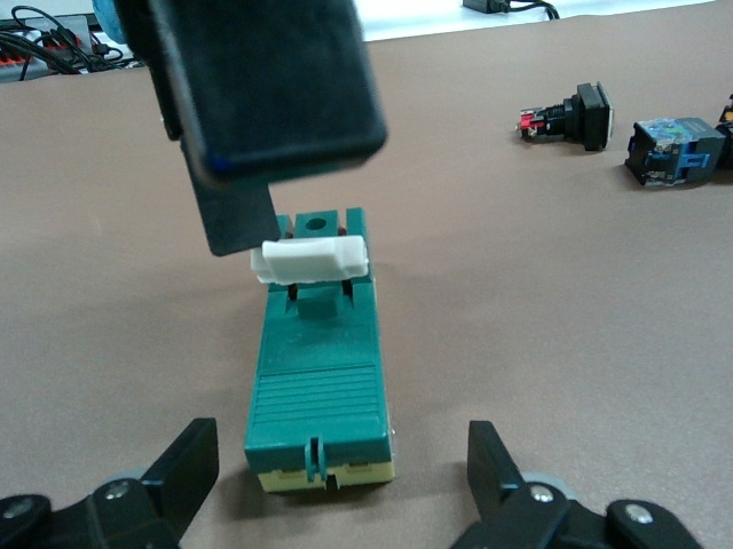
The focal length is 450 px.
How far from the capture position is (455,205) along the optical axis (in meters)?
0.28

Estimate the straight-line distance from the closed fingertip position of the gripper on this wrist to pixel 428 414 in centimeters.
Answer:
3.4

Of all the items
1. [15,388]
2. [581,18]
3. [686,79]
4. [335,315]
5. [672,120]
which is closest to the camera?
[335,315]

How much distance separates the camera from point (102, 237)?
0.916 feet

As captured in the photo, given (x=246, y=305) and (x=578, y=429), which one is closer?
(x=578, y=429)

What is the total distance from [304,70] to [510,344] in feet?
0.47

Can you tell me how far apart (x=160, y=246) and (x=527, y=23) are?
633 millimetres

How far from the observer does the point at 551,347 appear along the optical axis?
0.605 ft

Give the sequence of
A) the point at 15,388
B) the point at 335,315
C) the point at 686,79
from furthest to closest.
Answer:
the point at 686,79
the point at 15,388
the point at 335,315

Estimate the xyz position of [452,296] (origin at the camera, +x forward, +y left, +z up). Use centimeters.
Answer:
(21.3, -4.0, -0.8)

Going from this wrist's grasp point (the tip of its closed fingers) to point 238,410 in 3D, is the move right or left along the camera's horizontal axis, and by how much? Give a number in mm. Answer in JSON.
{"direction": "left", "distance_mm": 41}

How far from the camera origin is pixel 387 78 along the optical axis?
49.0 cm

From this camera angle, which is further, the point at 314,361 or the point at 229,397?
the point at 229,397

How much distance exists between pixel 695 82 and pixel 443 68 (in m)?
0.24

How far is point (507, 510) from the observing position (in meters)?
0.10

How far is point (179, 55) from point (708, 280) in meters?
0.23

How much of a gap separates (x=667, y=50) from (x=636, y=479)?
1.744 ft

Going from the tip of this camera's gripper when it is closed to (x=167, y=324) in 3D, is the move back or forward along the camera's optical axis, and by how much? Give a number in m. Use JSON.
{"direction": "forward", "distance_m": 0.049}

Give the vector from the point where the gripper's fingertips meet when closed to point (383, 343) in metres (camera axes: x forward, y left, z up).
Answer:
(0.029, -0.016, 0.034)

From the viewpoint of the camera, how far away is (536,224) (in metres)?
0.25

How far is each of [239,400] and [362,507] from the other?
0.07 metres

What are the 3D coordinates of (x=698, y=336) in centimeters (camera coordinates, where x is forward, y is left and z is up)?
(18.2, -13.6, -2.4)

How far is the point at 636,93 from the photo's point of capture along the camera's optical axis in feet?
1.31

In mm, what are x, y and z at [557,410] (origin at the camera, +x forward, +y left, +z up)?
(162, -69, -48)

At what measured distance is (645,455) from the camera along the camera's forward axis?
146 mm

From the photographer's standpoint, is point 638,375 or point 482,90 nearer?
point 638,375

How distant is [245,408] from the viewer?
17.3cm
